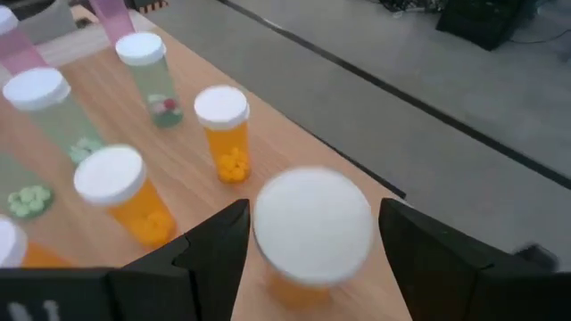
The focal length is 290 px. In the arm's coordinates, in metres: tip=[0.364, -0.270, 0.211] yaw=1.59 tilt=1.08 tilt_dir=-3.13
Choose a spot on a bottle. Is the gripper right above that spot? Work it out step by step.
Bottle: pixel (220, 102)
Going straight down, the gripper lands at: (306, 272)
Offset right in the picture: about -0.045 m
Offset up in the picture: about 0.060 m
Picture right, in the arm's axes = (cos(yaw), sin(yaw)) = (cos(1.59), sin(1.59)) = (-0.019, 1.000)
Picture up, in the arm's axes = (-sin(yaw), cos(yaw)) = (-1.000, -0.019)
Move = offset right * picture right + offset up * picture up = -0.045 * (-0.019, 1.000) + 0.060 * (-1.000, -0.019) = (-0.059, -0.046) m
Goal = tip + move = (0.364, -0.270) + (-0.059, -0.046) = (0.305, -0.316) m
Distance to move = sqrt((-0.059)^2 + (-0.046)^2) = 0.075 m
Lined up (within 0.02 m)? 0.075 >= 0.02, so no
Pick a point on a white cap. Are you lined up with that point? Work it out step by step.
White cap: pixel (110, 176)
Going straight down, the gripper lands at: (306, 272)
Offset right in the picture: about -0.083 m
Offset up in the picture: about 0.013 m
Picture right, in the arm's axes = (cos(yaw), sin(yaw)) = (cos(1.59), sin(1.59)) = (-0.019, 1.000)
Picture up, in the arm's axes = (-sin(yaw), cos(yaw)) = (-1.000, -0.019)
Move = offset right * picture right + offset up * picture up = -0.083 * (-0.019, 1.000) + 0.013 * (-1.000, -0.019) = (-0.011, -0.083) m
Goal = tip + move = (0.364, -0.270) + (-0.011, -0.083) = (0.353, -0.353) m
Distance to move = sqrt((-0.011)^2 + (-0.083)^2) = 0.084 m
Lined up (within 0.02 m)? 0.084 >= 0.02, so no
